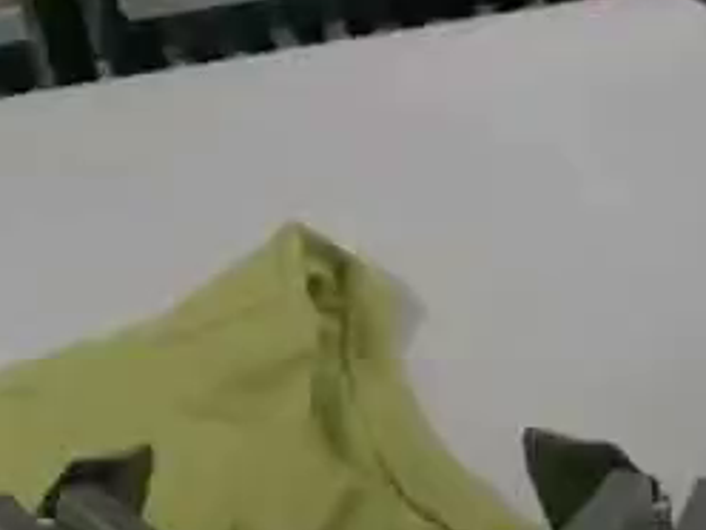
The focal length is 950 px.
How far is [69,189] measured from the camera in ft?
1.683

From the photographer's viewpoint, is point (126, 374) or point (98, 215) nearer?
point (126, 374)

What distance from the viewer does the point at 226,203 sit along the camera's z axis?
47.9cm

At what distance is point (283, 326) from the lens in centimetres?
37.9

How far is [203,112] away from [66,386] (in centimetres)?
26.5

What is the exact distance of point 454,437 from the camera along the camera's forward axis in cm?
31.9

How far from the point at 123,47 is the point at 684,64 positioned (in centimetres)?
72.4

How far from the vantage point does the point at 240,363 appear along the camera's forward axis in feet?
1.191

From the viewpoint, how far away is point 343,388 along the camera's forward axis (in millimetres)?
345

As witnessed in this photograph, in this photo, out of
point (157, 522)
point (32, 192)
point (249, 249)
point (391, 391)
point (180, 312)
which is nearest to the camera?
point (157, 522)

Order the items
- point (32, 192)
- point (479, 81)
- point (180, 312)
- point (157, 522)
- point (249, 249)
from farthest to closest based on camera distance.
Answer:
point (479, 81) > point (32, 192) > point (249, 249) > point (180, 312) > point (157, 522)

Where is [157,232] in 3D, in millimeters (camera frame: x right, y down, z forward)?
(-96, -16, 462)

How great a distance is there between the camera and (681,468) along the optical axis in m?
0.298

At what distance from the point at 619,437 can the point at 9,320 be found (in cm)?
25.7

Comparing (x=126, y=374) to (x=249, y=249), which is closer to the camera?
(x=126, y=374)

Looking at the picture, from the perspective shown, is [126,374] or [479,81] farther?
[479,81]

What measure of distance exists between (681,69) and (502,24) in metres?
0.141

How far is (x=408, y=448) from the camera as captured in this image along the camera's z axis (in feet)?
1.034

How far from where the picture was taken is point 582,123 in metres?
0.517

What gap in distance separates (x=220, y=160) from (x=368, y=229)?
0.120m

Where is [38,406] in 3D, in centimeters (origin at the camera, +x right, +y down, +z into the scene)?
(-12.0, 5.4, 35.4)

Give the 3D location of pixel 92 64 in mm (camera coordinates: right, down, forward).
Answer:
(-294, -225, 1052)

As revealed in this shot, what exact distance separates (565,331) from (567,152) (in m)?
0.156
